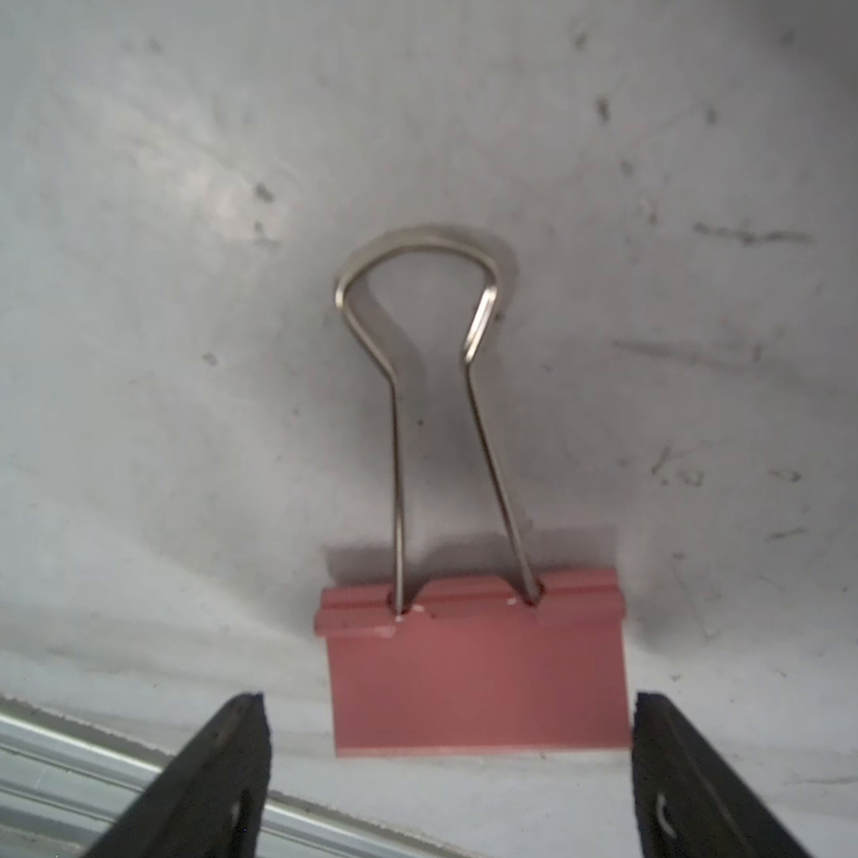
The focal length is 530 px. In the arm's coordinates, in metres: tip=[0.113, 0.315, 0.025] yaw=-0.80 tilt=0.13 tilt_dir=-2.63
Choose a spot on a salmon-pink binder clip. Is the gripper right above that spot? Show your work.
Salmon-pink binder clip: pixel (478, 668)
Going straight down, the gripper lands at: (454, 725)
Offset right in the picture ~ 0.004 m
Offset up in the picture ~ 0.011 m
Picture right, in the arm's axes = (cos(yaw), sin(yaw)) = (cos(-0.80), sin(-0.80)) = (0.697, -0.717)
Picture up, in the arm's axes = (-sin(yaw), cos(yaw)) = (0.717, 0.697)
Move = offset right * picture right + offset up * picture up = 0.004 * (0.697, -0.717) + 0.011 * (0.717, 0.697) = (0.011, 0.005) m
Target = tip + move = (0.113, 0.315) + (0.011, 0.005) = (0.124, 0.320) m
Distance to move = sqrt(0.011**2 + 0.005**2) = 0.012 m
Lined up (within 0.02 m)? 0.012 < 0.02, so yes
